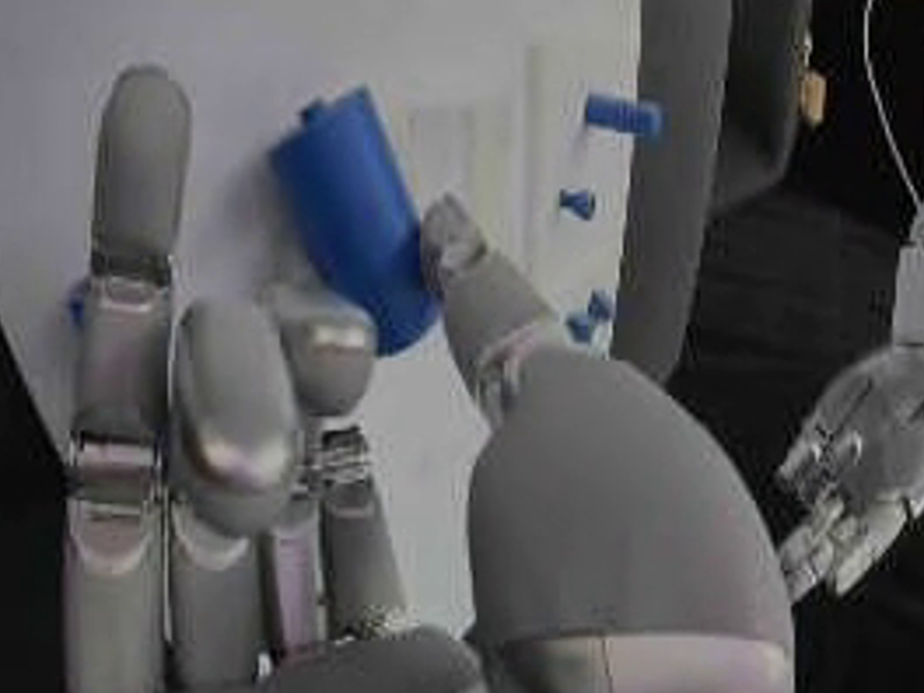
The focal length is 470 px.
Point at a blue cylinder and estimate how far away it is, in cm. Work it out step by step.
Pixel: (355, 222)
Edge pixels: (301, 248), (413, 208)
Size in the image = sqrt((413 - 301)^2 + (248 - 208)^2) = 119 px
Real size ≈ 3.3 cm
Depth = focal length * real size / size in the image = 470 * 3.3 / 119 = 13.0 cm
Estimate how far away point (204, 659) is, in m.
0.08
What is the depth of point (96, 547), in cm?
7.0
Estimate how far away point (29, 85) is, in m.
0.08
